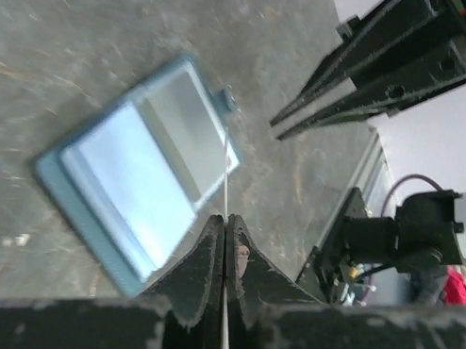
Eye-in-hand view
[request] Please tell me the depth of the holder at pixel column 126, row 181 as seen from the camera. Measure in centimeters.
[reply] 25.0
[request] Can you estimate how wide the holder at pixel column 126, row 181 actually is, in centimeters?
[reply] 10.1
